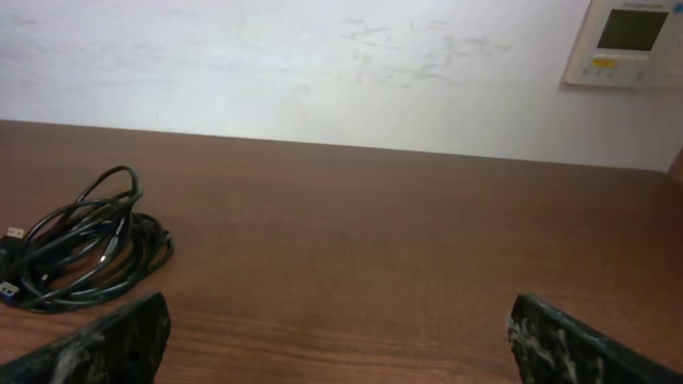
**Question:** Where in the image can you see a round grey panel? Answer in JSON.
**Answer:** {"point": null}

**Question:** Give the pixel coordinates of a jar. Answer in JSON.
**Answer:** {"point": null}

**Question:** How far does the camera sit from the white wall at (319, 64) in millimeters? Answer in JSON.
**Answer:** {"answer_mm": 568}

**Question:** Please tell me whether the spot at pixel (512, 270) or the small pale panel is farther from the camera. Answer in JSON.
**Answer:** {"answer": "small pale panel"}

